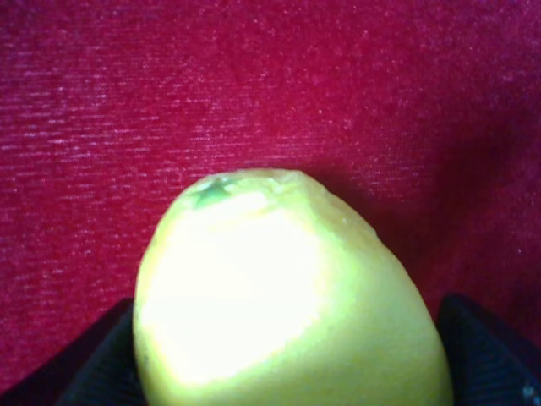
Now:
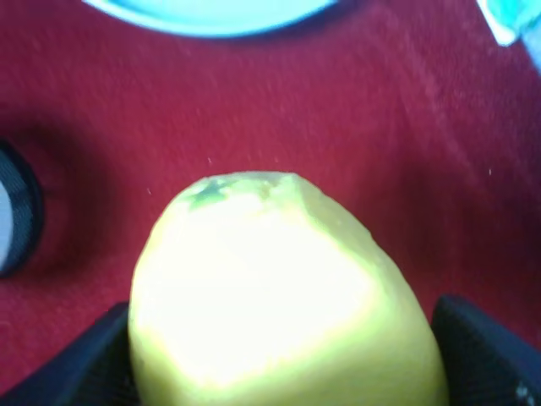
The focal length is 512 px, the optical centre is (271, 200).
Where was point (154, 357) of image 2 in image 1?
moved
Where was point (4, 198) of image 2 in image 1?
out of view
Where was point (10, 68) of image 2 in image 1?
out of view
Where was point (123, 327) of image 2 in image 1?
on the gripper
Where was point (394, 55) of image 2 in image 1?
out of view
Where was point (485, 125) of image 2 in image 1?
out of view
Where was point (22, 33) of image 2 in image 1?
out of view
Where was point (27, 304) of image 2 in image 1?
out of view
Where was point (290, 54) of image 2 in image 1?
out of view
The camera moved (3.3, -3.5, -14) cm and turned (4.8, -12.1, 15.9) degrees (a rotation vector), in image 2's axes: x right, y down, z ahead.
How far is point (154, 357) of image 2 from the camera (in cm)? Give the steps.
Match in image 1: it moved, so can't triangulate
Depth ~ 9.1 cm
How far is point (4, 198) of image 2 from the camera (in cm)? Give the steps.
Match in image 1: out of view, so can't triangulate
Depth ~ 23.6 cm
